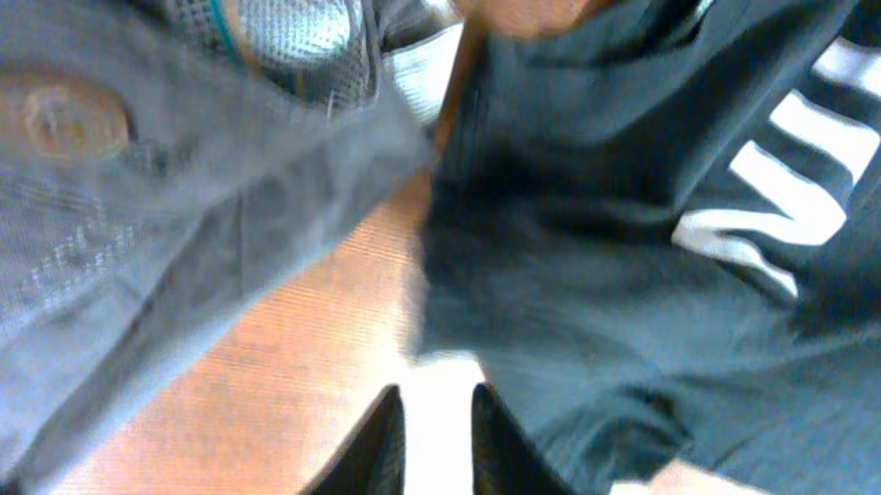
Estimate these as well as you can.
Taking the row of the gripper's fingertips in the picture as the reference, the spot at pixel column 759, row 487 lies below it.
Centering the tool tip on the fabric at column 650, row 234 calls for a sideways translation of 10 cm to the right.
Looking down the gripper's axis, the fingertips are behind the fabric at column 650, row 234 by 12 cm.
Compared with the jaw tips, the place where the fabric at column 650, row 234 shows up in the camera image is higher.
